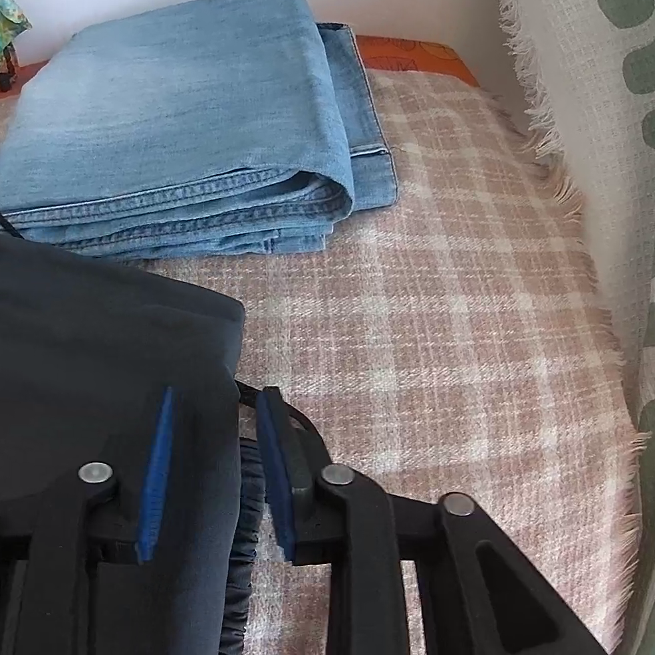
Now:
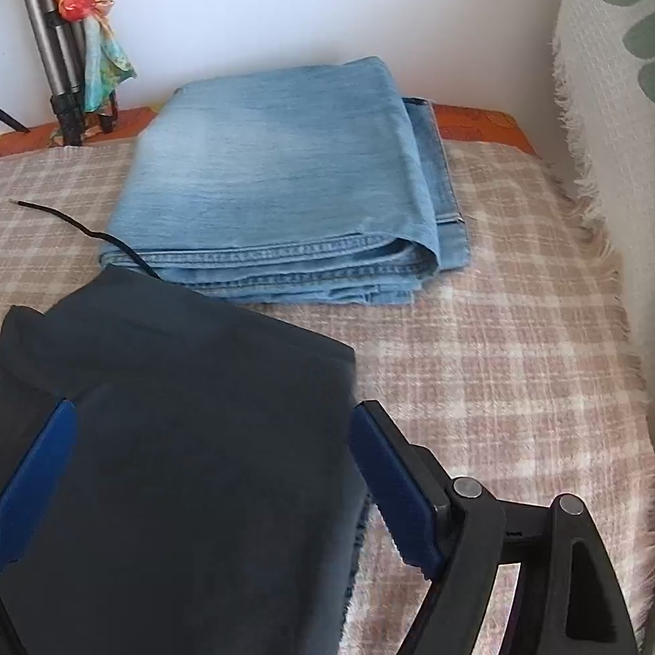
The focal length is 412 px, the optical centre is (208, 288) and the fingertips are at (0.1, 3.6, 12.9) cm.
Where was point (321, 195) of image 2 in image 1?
[209, 129]
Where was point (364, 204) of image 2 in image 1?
[257, 134]
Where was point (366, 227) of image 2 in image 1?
[255, 159]
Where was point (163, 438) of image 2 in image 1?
[16, 430]
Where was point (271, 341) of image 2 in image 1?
[137, 300]
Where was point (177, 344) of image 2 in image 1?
[33, 316]
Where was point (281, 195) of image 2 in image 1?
[164, 134]
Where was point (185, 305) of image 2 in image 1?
[47, 267]
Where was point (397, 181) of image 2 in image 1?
[301, 107]
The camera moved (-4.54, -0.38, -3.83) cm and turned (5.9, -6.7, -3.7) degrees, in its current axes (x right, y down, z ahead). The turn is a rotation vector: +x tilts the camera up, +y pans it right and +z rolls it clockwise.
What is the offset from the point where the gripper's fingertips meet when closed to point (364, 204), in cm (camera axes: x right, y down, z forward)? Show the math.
Same point in image 1: (257, 134)
Lens distortion: too large to triangulate
Estimated depth ≈ 25.0 cm
Right of the camera ≈ 10.1 cm
Down from the camera ≈ -5.5 cm
Offset = (right, down, depth) - fingertips = (10.1, -5.5, 25.0) - (0.1, 3.6, 12.9) = (10.0, -9.1, 12.1) cm
Between the fingers? no
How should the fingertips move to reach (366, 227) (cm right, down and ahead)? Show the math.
Same point in image 1: (255, 159)
Lens distortion: too large to triangulate
Estimated depth ≈ 23.0 cm
Right of the camera ≈ 9.3 cm
Down from the camera ≈ -3.7 cm
Offset = (right, down, depth) - fingertips = (9.3, -3.7, 23.0) - (0.1, 3.6, 12.9) = (9.2, -7.3, 10.1) cm
Between the fingers? no
